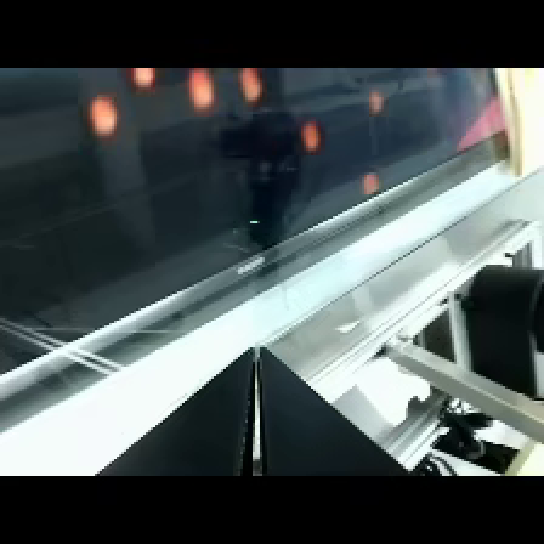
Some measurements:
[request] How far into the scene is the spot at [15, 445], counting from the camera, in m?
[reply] 0.328
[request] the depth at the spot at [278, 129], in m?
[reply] 0.448
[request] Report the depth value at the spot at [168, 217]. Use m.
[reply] 0.386
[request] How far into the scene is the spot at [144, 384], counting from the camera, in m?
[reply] 0.385
